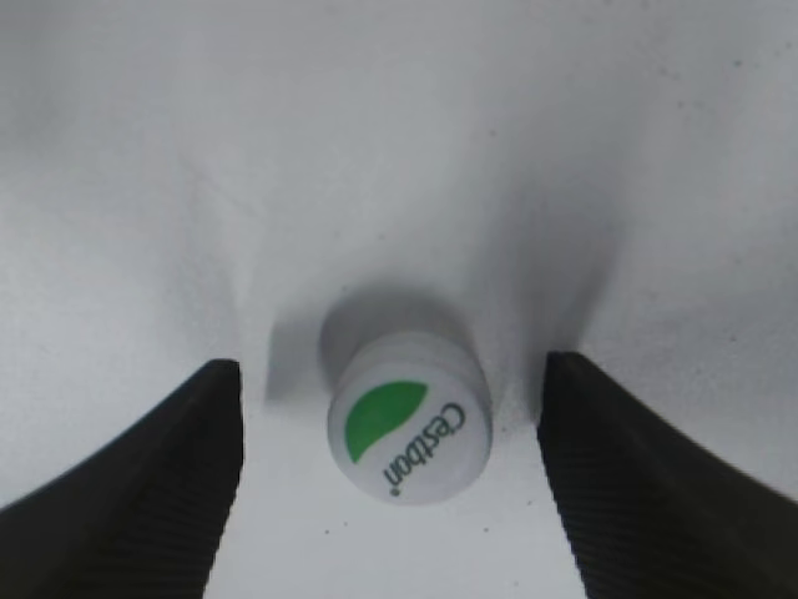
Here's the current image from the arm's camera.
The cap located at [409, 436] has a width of 2.9cm.
